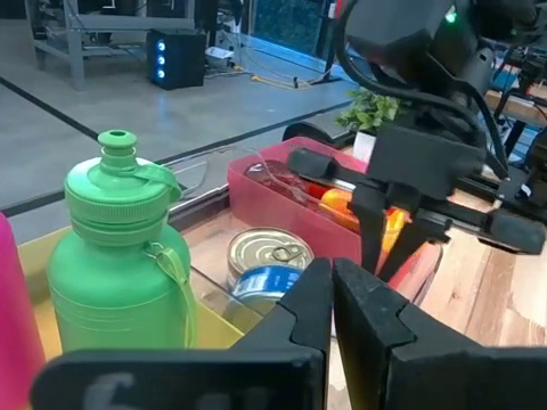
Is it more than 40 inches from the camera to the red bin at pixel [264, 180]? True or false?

false

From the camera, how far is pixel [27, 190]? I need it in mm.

1929 millimetres

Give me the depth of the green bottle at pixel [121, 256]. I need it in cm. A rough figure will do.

19 centimetres

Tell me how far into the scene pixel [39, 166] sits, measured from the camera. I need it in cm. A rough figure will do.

213 centimetres

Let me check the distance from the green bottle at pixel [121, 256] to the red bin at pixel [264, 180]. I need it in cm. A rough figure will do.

28 centimetres

